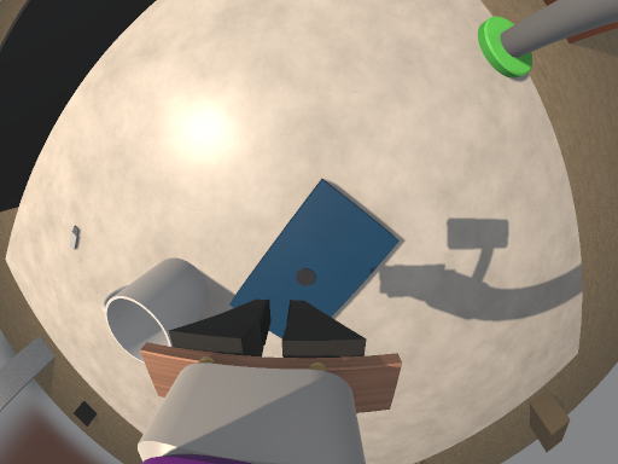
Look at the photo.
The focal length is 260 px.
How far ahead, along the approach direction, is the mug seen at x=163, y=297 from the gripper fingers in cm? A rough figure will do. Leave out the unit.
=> 10
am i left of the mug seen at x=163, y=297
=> No
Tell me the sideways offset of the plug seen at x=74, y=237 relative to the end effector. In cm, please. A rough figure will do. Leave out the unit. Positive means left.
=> 37
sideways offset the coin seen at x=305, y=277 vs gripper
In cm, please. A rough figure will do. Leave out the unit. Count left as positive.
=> -1
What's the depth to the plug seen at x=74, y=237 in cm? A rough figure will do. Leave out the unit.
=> 30
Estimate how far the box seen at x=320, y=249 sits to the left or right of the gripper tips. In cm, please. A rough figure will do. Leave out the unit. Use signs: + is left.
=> -3
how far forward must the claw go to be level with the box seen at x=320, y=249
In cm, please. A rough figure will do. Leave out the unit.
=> 15
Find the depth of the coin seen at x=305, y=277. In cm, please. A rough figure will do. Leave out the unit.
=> 28
